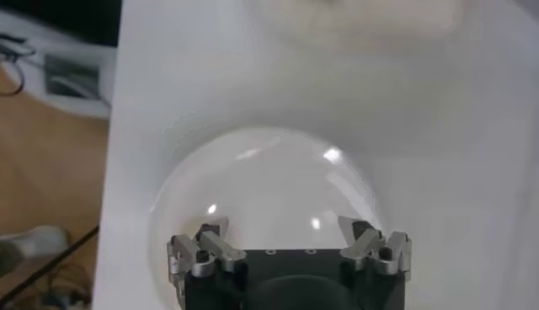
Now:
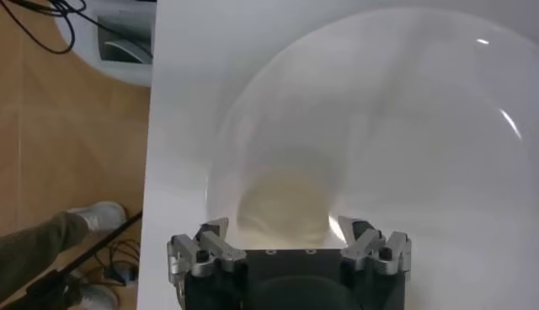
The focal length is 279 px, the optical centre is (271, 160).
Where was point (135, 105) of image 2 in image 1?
[80, 133]
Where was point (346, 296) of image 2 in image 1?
on the gripper
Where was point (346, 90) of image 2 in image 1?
[237, 170]
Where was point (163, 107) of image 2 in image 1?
[115, 176]
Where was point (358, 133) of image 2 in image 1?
[246, 196]
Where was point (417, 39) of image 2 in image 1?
[276, 143]
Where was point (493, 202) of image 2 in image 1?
[325, 237]
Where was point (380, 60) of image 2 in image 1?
[256, 153]
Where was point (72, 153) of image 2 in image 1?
[6, 179]
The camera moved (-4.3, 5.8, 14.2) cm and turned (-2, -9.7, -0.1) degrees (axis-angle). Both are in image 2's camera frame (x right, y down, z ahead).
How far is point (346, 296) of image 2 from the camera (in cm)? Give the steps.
In image 1: it moves with the camera, so can't triangulate
Estimated depth ≈ 12.5 cm
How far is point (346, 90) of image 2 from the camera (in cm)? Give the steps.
In image 1: (237, 170)
Lens distortion: small
Corrected for the turn = (237, 170) rotated by (2, 9.7, 0.1) degrees = (284, 160)
Parallax in y = 160 - 90 = 70 px
Pixels from centre = 160 - 160 = 0 px
Depth = (focal length * move down - pixels from centre * move ahead) / parallax = (279 * 5.8 - 0 * 14.2) / 70 = (1618.2 - 0) / 70 = 1618.2 / 70 = 23.1 cm
